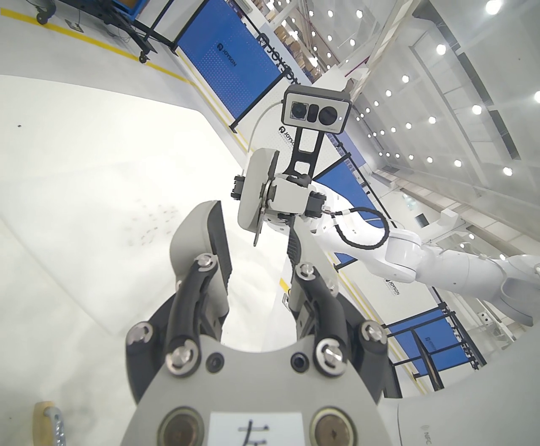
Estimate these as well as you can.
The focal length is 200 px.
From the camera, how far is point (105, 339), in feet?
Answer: About 0.7 ft.
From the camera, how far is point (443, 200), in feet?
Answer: About 17.7 ft.
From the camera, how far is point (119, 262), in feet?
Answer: About 0.8 ft.
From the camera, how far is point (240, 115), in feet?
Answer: About 9.8 ft.
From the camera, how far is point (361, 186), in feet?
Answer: About 9.7 ft.
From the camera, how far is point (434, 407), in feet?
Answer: About 1.0 ft.
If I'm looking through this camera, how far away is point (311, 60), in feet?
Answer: About 20.5 ft.
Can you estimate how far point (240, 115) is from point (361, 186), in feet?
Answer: About 6.9 ft.
